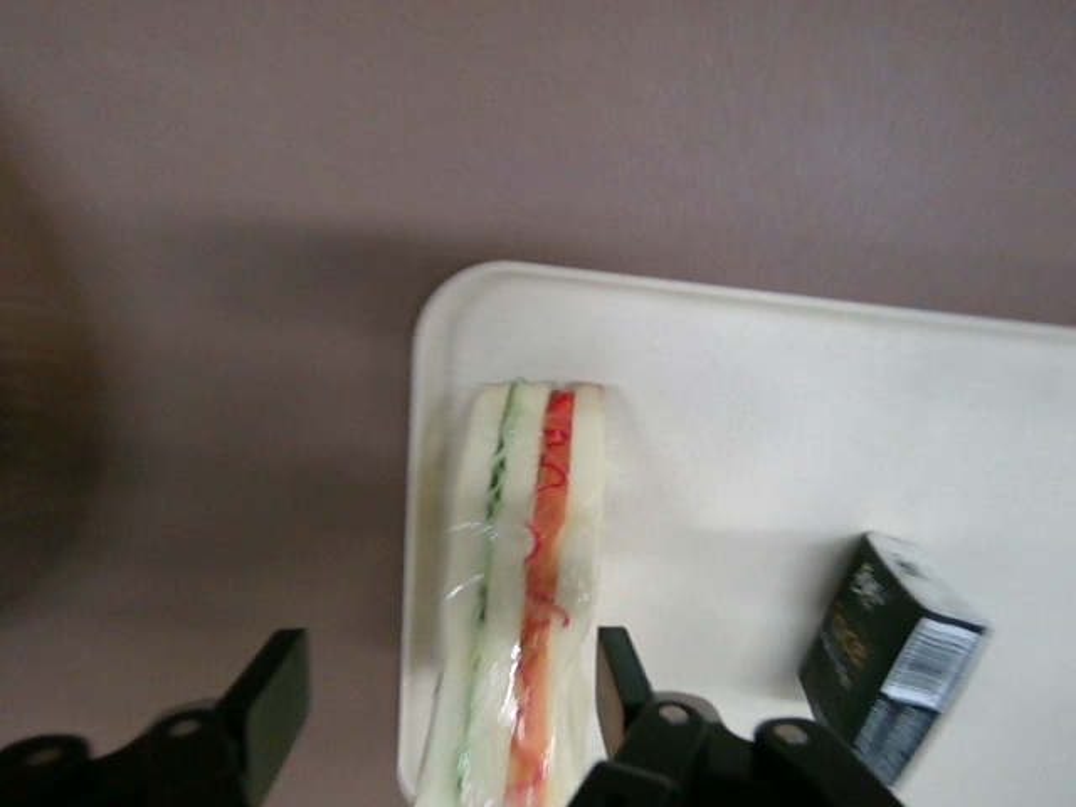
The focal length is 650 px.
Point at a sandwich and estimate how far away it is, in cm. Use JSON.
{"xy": [516, 590], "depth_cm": 19.8}
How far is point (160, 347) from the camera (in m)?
0.266
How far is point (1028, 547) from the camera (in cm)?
26.2
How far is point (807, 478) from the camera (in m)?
0.260
